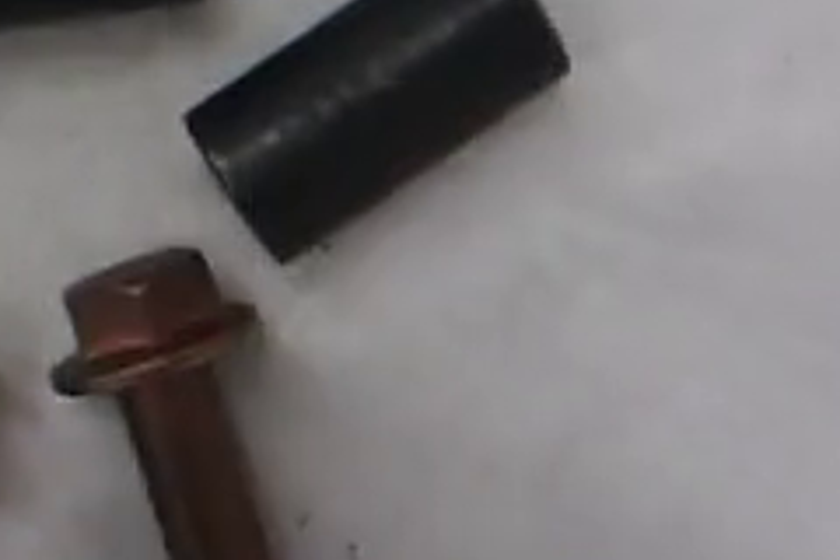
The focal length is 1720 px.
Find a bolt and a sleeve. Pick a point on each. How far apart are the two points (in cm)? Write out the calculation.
Bolt: pixel (194, 481), depth ≈ 15.6 cm
Sleeve: pixel (372, 89), depth ≈ 14.9 cm
Difference across the image ≈ 3.9 cm
Depth difference = 15.6 − 14.9 = 0.7 cm
Straight-line distance = √(difference across the image² + depth difference²) = √(3.9² + 0.7²) = 4.0 cm
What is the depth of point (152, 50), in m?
0.16
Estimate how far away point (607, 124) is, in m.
0.16
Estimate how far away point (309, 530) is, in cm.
16.6
